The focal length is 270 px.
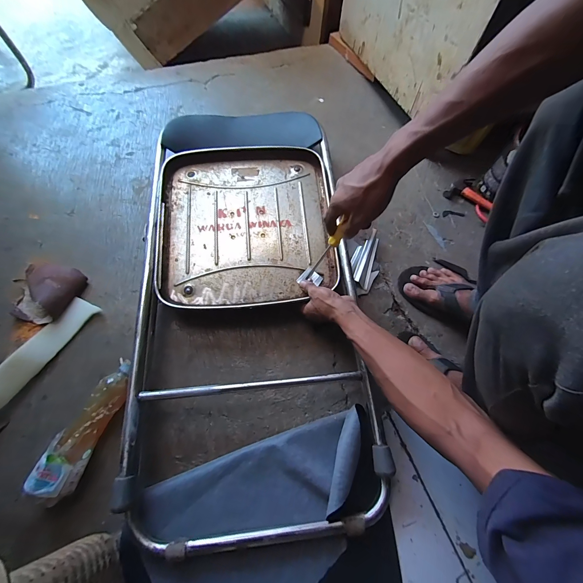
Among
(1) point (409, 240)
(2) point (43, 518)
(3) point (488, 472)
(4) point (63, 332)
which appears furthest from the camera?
(1) point (409, 240)

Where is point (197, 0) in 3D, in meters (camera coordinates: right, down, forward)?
(-0.331, -1.020, 0.960)

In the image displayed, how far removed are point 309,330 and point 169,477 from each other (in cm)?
35.6

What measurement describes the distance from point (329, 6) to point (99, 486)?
145.4cm

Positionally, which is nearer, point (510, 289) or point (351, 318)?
point (510, 289)

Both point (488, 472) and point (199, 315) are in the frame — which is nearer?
point (488, 472)

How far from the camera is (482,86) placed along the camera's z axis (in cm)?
24.3

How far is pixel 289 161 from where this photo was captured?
2.177 ft

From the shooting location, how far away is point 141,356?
0.483m

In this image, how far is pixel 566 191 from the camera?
11.79 inches

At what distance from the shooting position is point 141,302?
520mm

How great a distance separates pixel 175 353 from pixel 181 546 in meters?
0.297

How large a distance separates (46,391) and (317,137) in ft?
2.626

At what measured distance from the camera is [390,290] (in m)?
0.627

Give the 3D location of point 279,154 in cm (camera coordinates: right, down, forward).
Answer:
(-2.9, -33.0, 65.9)

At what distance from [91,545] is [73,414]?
21.5cm

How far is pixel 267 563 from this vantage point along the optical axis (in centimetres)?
41.1

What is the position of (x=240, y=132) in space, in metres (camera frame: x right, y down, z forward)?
(-0.138, -0.433, 0.746)

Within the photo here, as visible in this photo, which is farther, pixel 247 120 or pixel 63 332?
pixel 247 120

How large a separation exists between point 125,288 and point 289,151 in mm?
489

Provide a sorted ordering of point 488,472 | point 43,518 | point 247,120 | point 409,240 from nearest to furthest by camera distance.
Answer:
point 488,472 < point 43,518 < point 409,240 < point 247,120

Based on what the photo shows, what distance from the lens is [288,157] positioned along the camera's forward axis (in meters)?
0.661

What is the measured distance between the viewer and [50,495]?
1.363 ft
